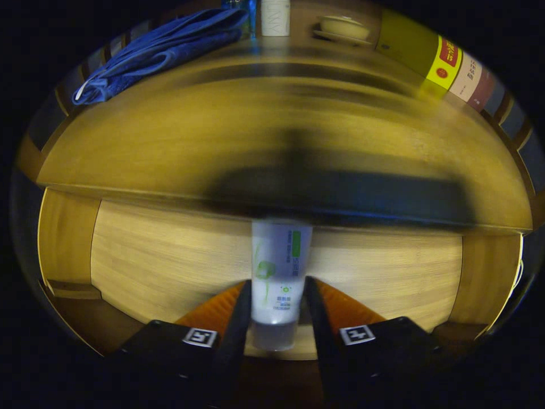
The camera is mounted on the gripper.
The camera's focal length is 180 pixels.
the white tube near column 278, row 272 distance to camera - 101 millimeters
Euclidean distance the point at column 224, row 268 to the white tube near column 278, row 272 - 56 millimeters
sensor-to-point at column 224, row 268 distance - 135 millimeters
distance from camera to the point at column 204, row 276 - 136 millimeters
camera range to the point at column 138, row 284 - 140 millimeters
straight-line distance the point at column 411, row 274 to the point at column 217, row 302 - 164 millimeters
